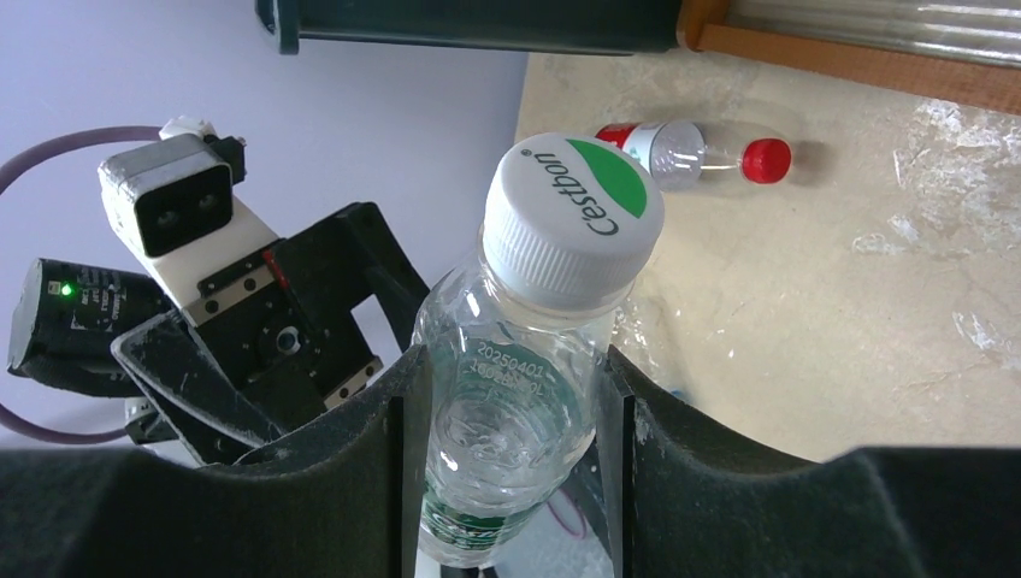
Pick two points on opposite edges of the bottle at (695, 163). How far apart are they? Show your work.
Actual span ≈ 5.3 cm
Edge pixels: (693, 123), (697, 185)
Span in pixels = √((697 - 693)² + (185 - 123)²) = 62 px
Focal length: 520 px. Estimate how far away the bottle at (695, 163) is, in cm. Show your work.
Distance from the camera = focal length · actual span / span in pixels = 520 · 5.3 / 62 = 44.5 cm
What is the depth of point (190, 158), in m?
0.21
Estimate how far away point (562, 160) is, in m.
0.10
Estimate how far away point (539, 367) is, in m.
0.12
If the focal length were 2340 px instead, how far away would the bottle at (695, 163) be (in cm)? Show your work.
Distance from the camera = focal length · actual span / span in pixels = 2340 · 5.3 / 62 = 200.0 cm
